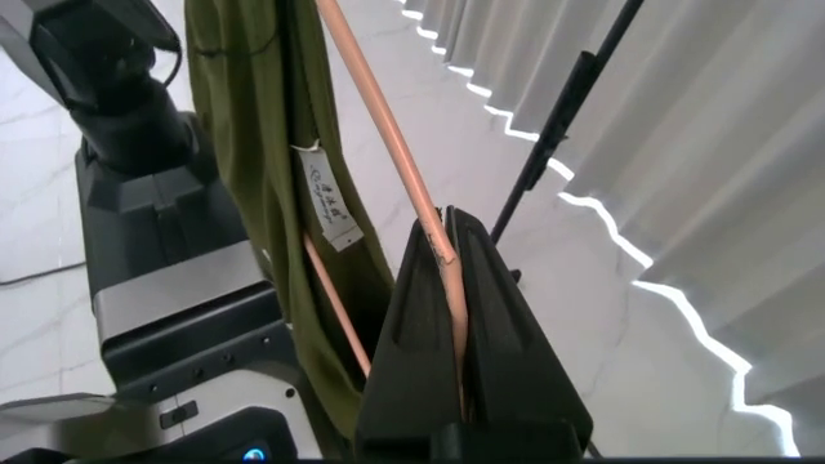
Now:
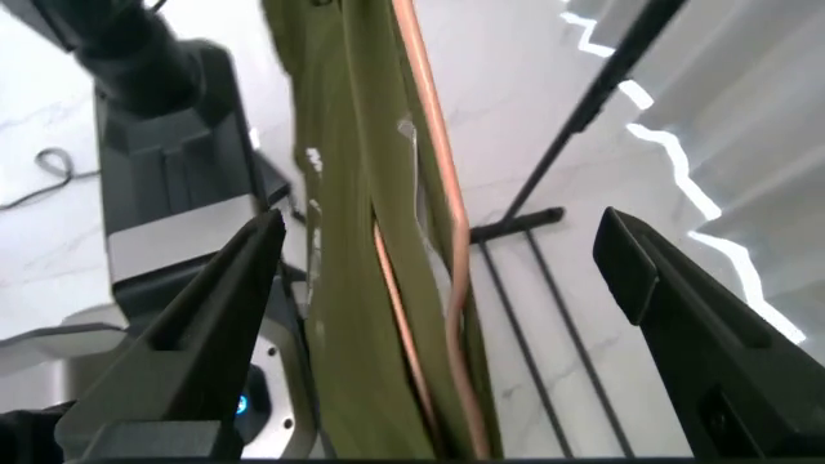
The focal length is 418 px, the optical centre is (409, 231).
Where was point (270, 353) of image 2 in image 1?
[288, 395]
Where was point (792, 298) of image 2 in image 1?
[733, 330]
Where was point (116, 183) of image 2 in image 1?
[104, 243]
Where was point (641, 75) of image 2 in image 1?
[562, 151]
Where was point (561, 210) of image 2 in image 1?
[518, 272]
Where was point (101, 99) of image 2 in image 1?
[87, 165]
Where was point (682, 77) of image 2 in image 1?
[597, 149]
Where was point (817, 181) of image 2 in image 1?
[723, 222]
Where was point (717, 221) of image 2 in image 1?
[651, 269]
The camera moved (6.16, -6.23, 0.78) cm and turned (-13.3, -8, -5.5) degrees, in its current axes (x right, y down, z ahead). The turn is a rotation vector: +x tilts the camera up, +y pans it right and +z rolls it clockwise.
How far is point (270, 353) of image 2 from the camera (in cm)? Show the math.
Same point in image 1: (288, 395)
Lens distortion: small
With the camera's turn undone = (288, 395) rotated by (13.3, 8, 5.5) degrees = (345, 279)
Parallax in x = 345 - 270 = 75 px
Pixels from centre = 345 - 409 = -64 px
Depth = (focal length × move right - pixels from centre × move ahead) / parallax = (418 × 6.16 - (-64) × 0.78) / 75 = (2574.88 - (-49.92)) / 75 = 2624.8 / 75 = 35.0 cm
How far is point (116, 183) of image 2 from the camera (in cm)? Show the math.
Same point in image 1: (104, 243)
Lens distortion: small
With the camera's turn undone = (104, 243) rotated by (13.3, 8, 5.5) degrees = (184, 123)
Parallax in x = 184 - 116 = 68 px
Pixels from centre = 184 - 409 = -225 px
Depth = (focal length × move right - pixels from centre × move ahead) / parallax = (418 × 6.16 - (-225) × 0.78) / 68 = (2574.88 - (-175.5)) / 68 = 2750.38 / 68 = 40.4 cm
